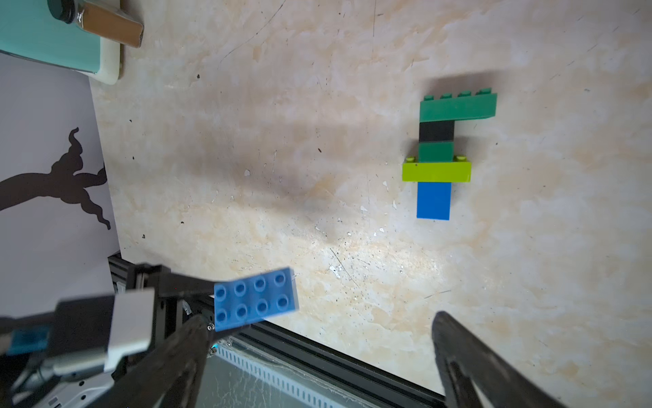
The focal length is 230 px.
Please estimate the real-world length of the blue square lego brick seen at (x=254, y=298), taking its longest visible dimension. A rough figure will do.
roughly 7 centimetres

